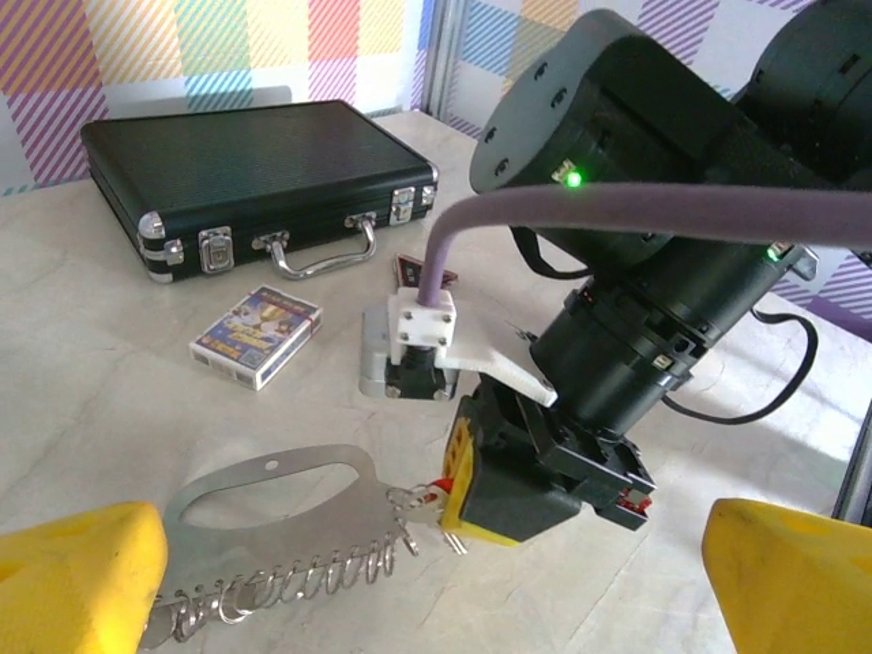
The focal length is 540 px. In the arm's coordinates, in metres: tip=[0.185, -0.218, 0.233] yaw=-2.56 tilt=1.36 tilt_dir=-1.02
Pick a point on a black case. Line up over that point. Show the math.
Black case: at (215, 191)
Spot straight below the gripper: below the image
Offset right in the image ≈ -0.160 m
Offset up in the image ≈ 0.377 m
Image right, in the arm's axes = (cos(yaw), sin(yaw)) = (cos(-2.56), sin(-2.56)) = (-0.836, -0.549)
Image up, in the arm's axes = (-sin(yaw), cos(yaw)) = (0.549, -0.836)
Move = offset right * image right + offset up * image up = -0.160 * (-0.836, -0.549) + 0.377 * (0.549, -0.836) = (0.341, -0.227) m
Target = tip + move = (0.185, -0.218) + (0.341, -0.227) = (0.526, -0.445) m
Length of the move = sqrt(0.341^2 + (-0.227)^2) = 0.410 m
Lined up already (within 0.02 m)? 0.410 >= 0.02, so no
